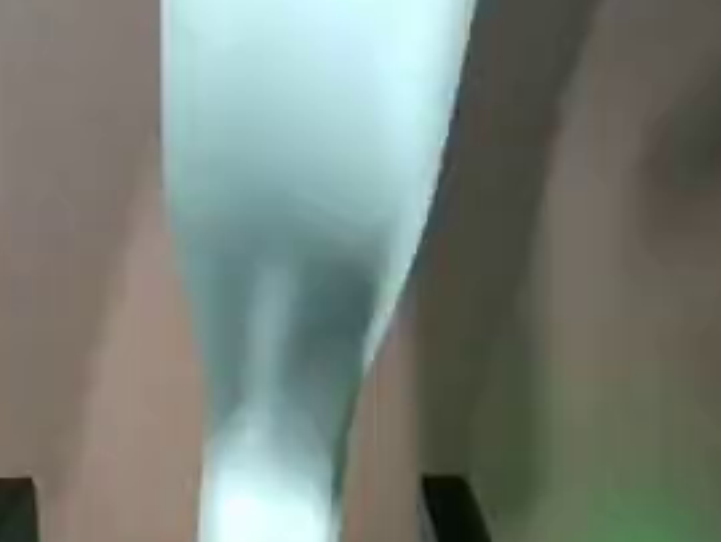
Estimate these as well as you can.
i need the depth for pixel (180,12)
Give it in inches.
4.8 in
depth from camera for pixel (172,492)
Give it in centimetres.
26.1 cm
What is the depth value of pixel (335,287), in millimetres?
134 mm
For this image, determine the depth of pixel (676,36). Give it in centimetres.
18.7 cm
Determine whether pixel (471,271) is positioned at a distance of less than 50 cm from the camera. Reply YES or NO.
YES
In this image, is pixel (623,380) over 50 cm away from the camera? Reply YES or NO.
NO
